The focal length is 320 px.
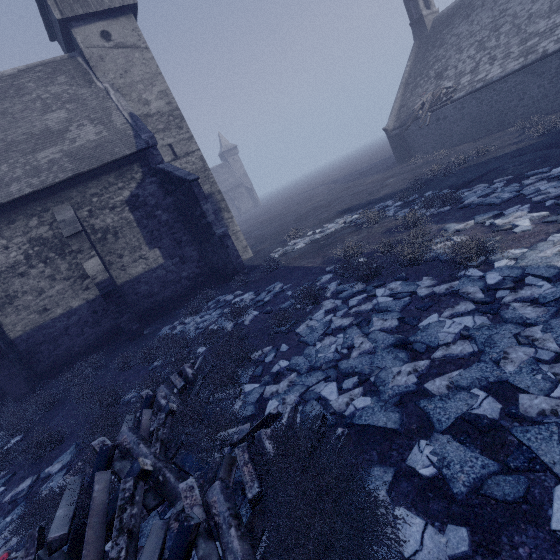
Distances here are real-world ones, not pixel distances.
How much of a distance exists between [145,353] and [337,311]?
18.9 ft

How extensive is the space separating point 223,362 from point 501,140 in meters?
18.3

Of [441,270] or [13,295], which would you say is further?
[13,295]

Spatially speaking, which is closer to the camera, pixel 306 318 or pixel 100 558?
pixel 100 558

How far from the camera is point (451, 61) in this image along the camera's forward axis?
2175 centimetres

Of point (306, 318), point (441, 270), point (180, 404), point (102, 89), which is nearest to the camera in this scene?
point (180, 404)

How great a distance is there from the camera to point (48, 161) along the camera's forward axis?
1241 cm

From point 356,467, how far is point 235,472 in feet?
5.29

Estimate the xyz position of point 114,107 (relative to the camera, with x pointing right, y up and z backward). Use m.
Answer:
(-7.69, 8.03, -14.13)

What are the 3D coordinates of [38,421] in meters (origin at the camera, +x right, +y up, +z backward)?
(-6.87, -4.00, -8.97)

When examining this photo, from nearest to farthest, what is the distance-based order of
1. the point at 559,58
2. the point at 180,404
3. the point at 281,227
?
the point at 180,404 < the point at 559,58 < the point at 281,227

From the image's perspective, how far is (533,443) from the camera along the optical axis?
300cm

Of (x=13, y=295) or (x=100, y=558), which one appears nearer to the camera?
(x=100, y=558)

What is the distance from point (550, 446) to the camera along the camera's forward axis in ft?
9.55

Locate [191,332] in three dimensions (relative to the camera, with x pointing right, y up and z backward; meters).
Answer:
(-2.84, -1.65, -10.20)

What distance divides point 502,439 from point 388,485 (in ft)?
3.83

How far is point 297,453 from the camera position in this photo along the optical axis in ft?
11.8

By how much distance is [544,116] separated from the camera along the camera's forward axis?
1735 cm

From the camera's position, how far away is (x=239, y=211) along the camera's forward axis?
240 feet

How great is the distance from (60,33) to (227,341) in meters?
17.5

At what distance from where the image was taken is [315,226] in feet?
59.5

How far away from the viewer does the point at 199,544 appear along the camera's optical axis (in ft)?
10.3

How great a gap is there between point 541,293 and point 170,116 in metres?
17.1
